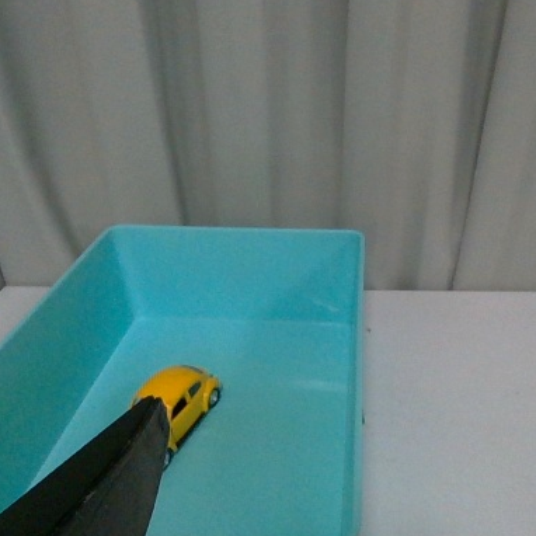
1. is the gripper right of the car
Yes
2. Are my finger tips less than 500 millimetres off from the teal bin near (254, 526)?
Yes
3. In gripper-forward terms, how far away is the car from the tips in millimetres? No need to be exact. Spell it out.
Two hundred forty-one millimetres
